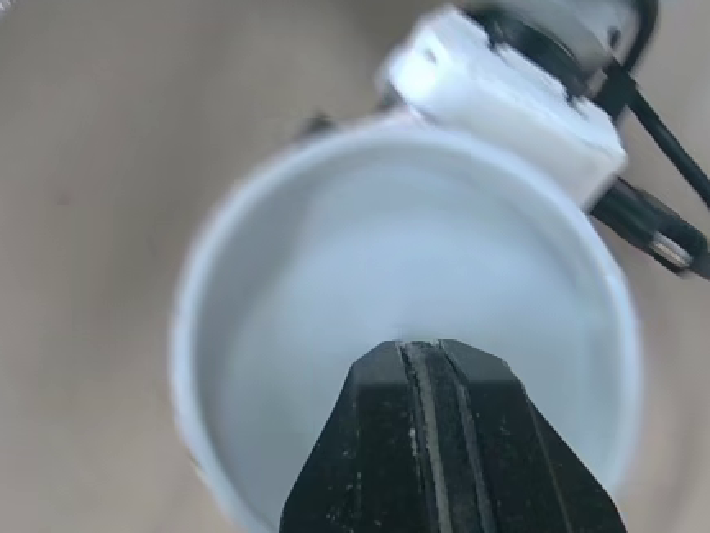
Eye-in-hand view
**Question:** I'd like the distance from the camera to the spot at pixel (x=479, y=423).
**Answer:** Approx. 6.8 centimetres.

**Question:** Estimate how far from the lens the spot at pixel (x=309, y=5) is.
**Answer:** Approx. 25.6 centimetres.

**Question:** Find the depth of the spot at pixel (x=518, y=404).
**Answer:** Approx. 7.0 centimetres.

